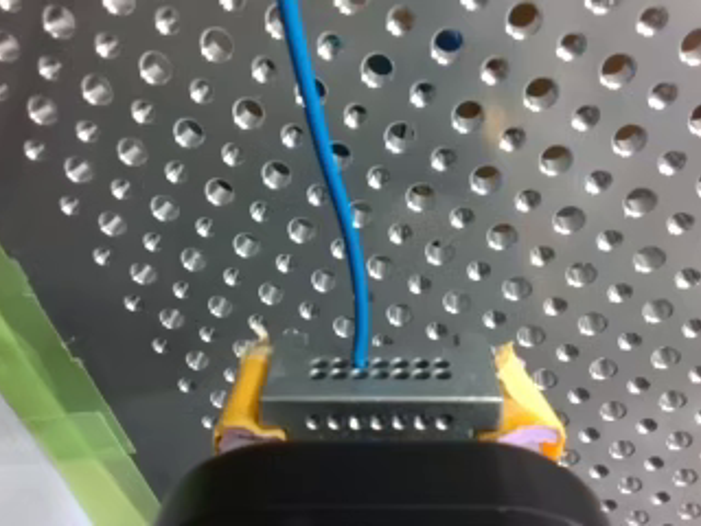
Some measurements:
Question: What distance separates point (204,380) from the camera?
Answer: About 25.3 cm.

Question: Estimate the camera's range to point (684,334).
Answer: About 21.4 cm.

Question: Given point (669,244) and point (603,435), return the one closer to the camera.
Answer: Point (669,244).

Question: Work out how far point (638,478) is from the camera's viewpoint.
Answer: About 25.3 cm.

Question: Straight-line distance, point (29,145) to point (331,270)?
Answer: About 10.2 cm.

